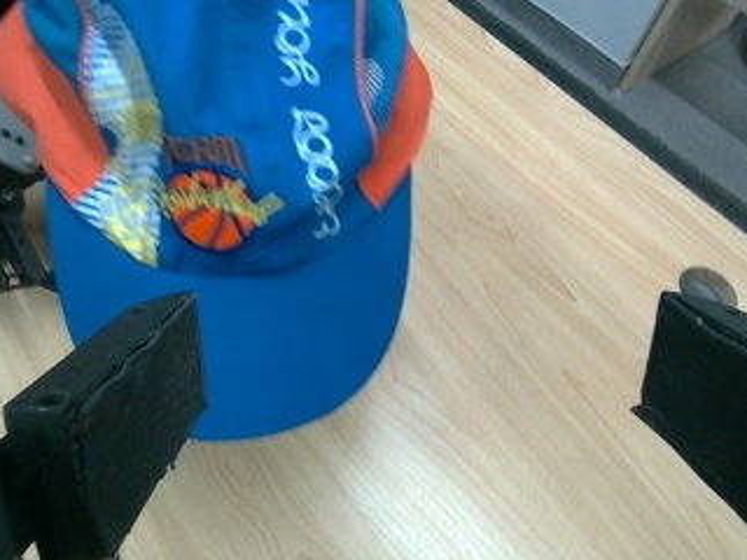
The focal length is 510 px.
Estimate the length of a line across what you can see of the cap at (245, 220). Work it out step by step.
Physical size ≈ 15.0 cm
Endpoints: (47, 220), (409, 220)
Apparent size = 409 - 47 = 362 px
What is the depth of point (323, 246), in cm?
20.3
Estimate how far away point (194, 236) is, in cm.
18.0
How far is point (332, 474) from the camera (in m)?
0.327
